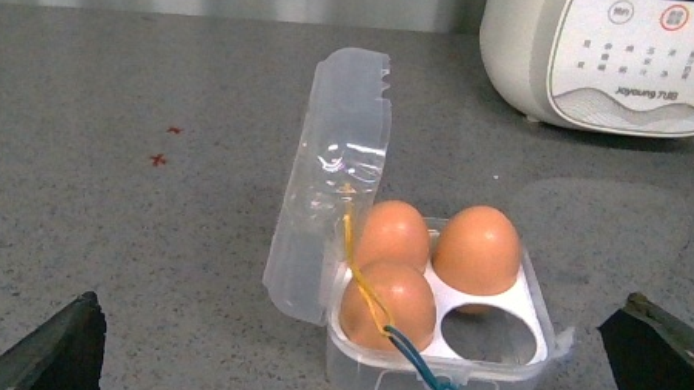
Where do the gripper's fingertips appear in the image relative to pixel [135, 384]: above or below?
above
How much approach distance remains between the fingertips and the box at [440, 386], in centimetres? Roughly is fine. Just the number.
10
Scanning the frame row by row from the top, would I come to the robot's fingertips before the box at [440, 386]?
yes
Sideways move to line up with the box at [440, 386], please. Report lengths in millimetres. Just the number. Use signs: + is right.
48
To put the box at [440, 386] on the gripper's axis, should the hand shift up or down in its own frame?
down
